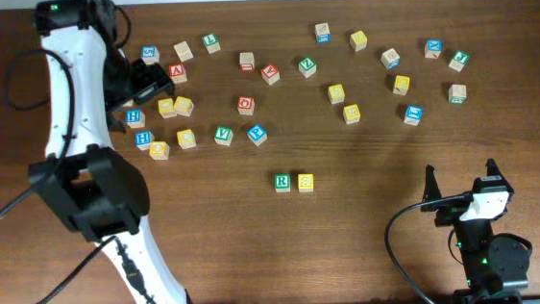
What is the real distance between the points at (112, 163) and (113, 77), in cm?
24.4
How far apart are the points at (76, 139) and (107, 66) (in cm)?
18.9
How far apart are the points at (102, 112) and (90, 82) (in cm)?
3.9
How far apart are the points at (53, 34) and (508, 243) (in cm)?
66.7
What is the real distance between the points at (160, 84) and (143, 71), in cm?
3.4
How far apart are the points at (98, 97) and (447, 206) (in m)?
0.534
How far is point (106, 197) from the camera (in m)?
0.534
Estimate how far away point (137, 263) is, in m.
0.593
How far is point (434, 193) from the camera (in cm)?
71.4
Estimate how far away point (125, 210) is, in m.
0.539
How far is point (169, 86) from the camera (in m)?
0.756
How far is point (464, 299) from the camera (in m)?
0.666
